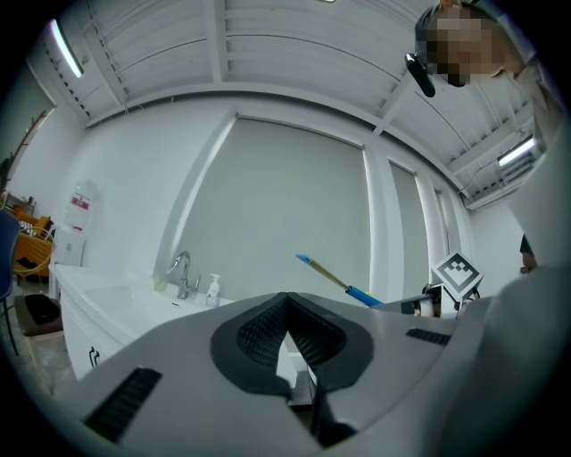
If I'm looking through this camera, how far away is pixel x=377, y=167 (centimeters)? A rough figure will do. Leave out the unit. 116
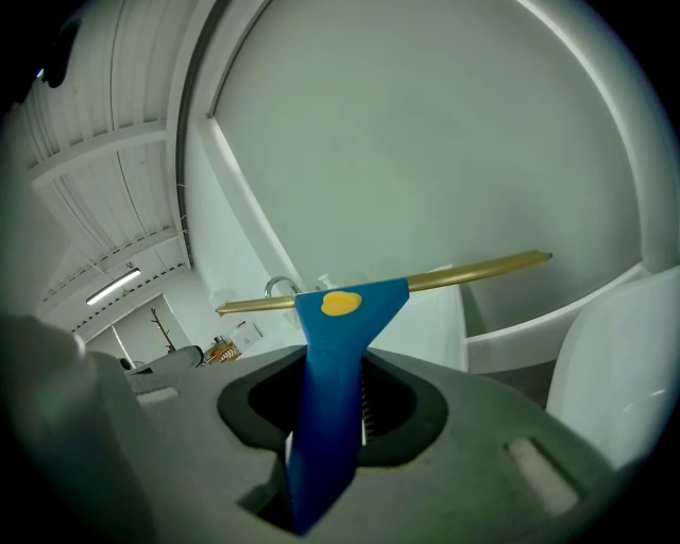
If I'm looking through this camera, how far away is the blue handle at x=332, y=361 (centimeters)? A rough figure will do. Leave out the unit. 9
